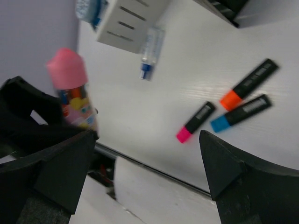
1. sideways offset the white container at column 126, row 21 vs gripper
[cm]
Left 5.9 cm.
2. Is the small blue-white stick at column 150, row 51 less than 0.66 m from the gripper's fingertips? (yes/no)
Yes.
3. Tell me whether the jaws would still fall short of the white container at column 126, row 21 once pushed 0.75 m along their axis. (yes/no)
No.
